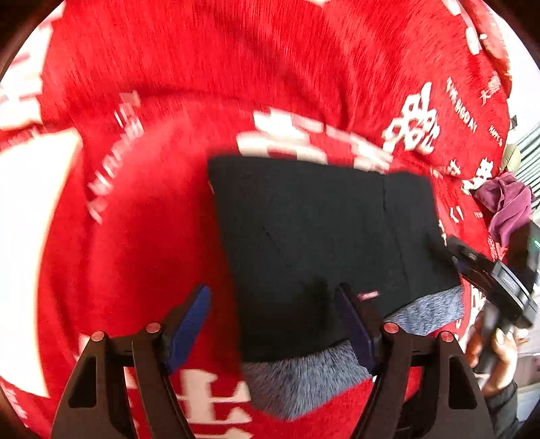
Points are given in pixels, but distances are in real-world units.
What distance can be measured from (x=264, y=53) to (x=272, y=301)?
289 millimetres

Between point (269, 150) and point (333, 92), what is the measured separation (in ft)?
0.492

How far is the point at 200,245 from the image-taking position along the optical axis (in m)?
0.181

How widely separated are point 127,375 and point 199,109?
0.319m

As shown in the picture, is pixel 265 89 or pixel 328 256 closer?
pixel 328 256

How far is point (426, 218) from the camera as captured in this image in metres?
0.196

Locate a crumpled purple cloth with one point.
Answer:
[509, 209]

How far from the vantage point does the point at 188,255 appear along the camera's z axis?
175 millimetres

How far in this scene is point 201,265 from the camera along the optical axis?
0.173 metres

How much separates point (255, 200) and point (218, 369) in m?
0.135

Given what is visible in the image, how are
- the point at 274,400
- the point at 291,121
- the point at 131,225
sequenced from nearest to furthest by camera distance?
the point at 274,400 → the point at 131,225 → the point at 291,121

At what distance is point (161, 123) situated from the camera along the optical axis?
0.250 meters

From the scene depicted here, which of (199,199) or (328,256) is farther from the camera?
(199,199)

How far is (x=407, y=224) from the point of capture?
185 mm

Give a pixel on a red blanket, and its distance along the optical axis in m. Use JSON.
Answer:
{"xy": [141, 216], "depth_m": 0.185}

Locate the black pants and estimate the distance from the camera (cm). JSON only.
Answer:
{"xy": [323, 232], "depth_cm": 15.5}

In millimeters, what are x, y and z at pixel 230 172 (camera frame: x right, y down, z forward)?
(-33, -46, 164)

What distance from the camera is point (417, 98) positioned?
28.5 cm

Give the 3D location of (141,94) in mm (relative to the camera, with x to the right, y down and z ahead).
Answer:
(-194, -200, 221)

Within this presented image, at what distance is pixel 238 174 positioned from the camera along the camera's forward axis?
16.4 cm
